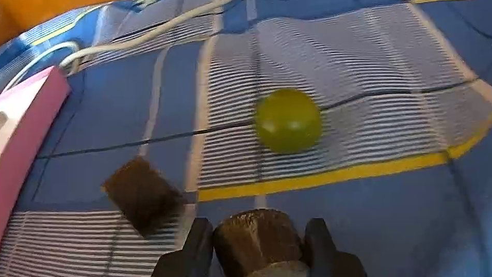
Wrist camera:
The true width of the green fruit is 3.2 cm.
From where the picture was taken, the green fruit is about 14.6 cm away.
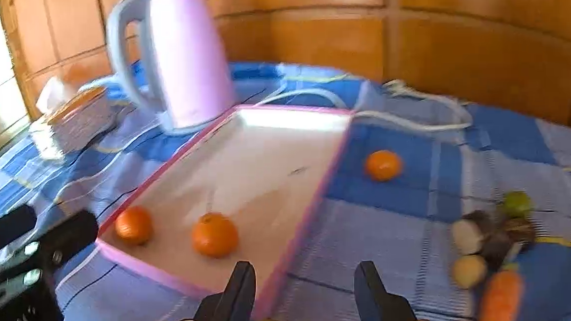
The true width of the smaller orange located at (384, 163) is 4.2 cm.
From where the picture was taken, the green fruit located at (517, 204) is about 25.6 cm away.
